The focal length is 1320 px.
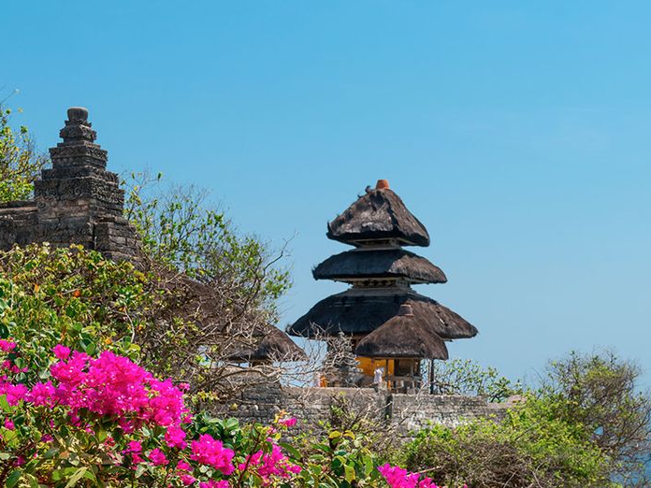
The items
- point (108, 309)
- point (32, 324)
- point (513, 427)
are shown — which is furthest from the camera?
point (513, 427)

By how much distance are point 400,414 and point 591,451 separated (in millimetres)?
3283

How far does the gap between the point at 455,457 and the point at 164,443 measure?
1298cm

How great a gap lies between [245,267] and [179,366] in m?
10.5

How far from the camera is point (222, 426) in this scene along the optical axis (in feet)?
23.5

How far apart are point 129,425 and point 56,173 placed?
39.5 feet

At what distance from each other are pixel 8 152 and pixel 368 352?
32.1ft

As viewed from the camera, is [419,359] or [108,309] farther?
[419,359]

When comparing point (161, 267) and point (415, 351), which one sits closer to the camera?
point (161, 267)

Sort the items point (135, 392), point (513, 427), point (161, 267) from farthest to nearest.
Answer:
point (513, 427) → point (161, 267) → point (135, 392)

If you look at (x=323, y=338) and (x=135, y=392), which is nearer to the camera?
(x=135, y=392)

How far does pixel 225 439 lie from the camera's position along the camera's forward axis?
7.24 m

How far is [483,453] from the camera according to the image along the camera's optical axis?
19.3 meters

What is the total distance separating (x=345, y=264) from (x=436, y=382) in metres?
4.35

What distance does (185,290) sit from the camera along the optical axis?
16.5 metres

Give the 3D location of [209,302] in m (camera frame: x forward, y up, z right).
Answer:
(17.96, -0.80, -1.59)

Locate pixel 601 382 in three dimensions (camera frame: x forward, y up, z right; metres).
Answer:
(28.87, -3.01, 5.98)

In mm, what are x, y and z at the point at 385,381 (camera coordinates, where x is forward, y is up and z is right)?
(27838, -2903, 1267)

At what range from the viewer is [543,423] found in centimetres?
2421

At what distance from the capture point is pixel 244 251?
25907 millimetres

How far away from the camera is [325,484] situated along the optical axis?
7.00 metres

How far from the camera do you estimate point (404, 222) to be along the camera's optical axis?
33126 mm

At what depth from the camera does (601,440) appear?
93.2ft
